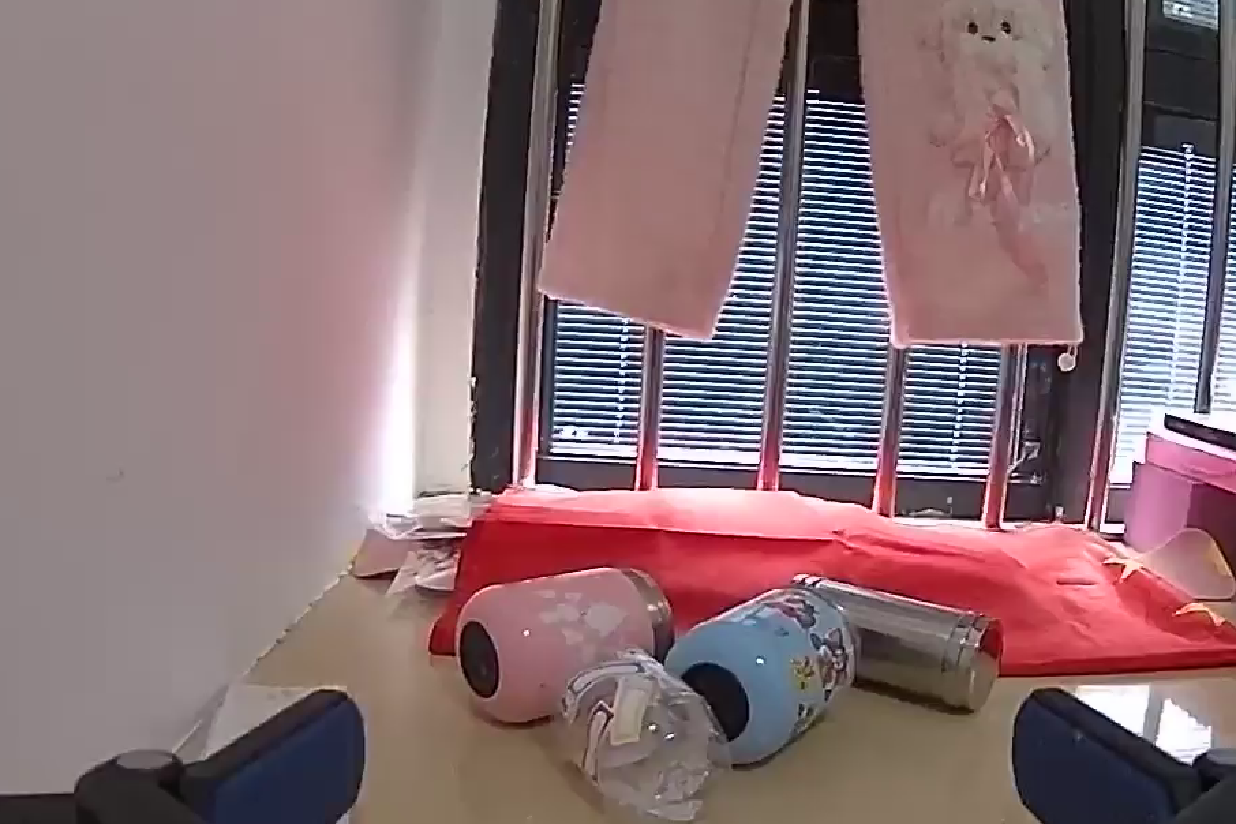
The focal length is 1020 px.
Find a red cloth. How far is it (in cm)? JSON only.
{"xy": [1063, 592], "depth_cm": 87.2}
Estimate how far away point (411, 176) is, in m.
1.009
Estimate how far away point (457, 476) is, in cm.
116.2
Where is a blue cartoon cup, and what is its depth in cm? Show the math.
Location: (767, 666)
Endpoints: (734, 609), (812, 723)
Size in pixels = sqrt((812 - 734)**2 + (723 - 609)**2) = 138 px
Real size ~ 7.5 cm
Distance from the camera = focal length * real size / size in pixels = 1020 * 7.5 / 138 = 55.4 cm
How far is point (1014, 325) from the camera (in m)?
0.970
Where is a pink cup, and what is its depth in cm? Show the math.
Location: (525, 641)
Endpoints: (459, 663), (671, 626)
Size in pixels = sqrt((671 - 459)**2 + (663 - 626)**2) = 215 px
Real size ~ 12.8 cm
Distance from the camera = focal length * real size / size in pixels = 1020 * 12.8 / 215 = 60.7 cm
